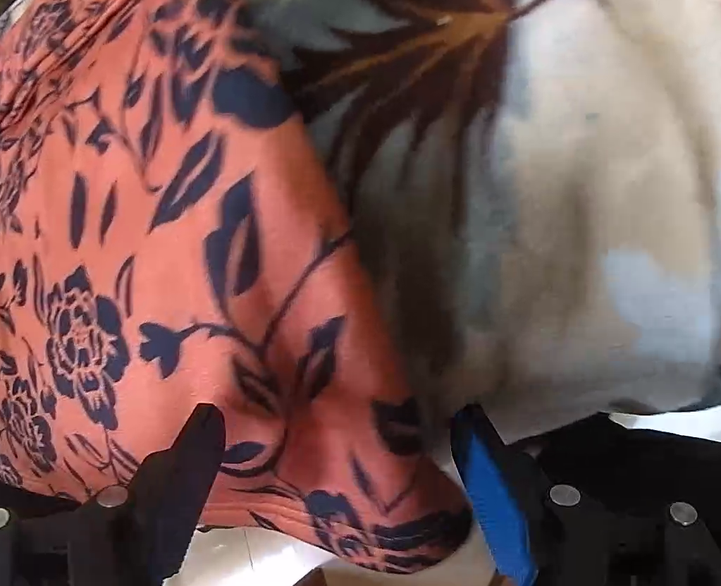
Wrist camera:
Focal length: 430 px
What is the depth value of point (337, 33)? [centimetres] 11.4 cm
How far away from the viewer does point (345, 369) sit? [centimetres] 10.1 cm
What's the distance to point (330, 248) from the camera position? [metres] 0.097 m
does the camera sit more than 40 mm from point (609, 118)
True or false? true
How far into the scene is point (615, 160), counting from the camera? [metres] 0.082 m
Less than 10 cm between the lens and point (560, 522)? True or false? true
